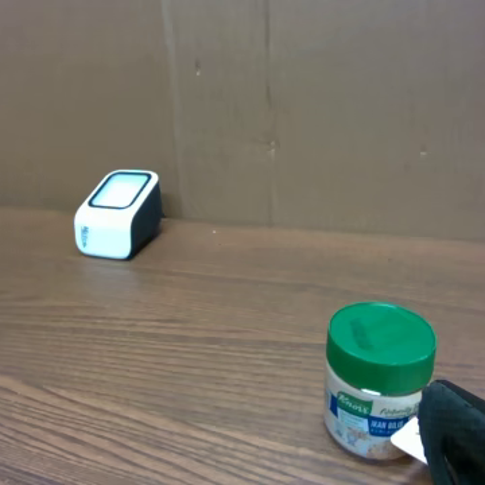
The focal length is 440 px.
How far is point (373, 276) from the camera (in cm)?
49.8
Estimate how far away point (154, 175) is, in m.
0.628
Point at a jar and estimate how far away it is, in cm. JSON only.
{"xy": [381, 342], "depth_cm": 26.7}
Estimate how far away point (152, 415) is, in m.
0.335
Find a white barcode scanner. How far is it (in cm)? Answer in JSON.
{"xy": [117, 216], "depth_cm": 57.0}
